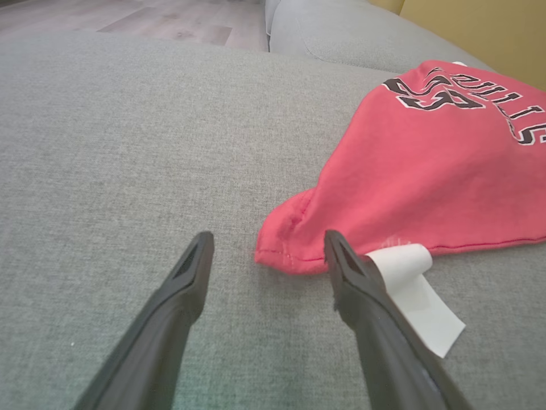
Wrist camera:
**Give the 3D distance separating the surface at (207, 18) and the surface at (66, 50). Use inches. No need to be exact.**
Around 92 in

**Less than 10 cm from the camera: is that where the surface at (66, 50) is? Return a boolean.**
False

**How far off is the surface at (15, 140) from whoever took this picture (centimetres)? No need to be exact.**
Around 16 cm

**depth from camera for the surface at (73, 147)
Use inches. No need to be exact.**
Around 7 in

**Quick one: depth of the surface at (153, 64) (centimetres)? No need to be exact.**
Around 27 cm

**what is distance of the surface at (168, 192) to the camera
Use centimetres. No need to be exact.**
Around 15 cm

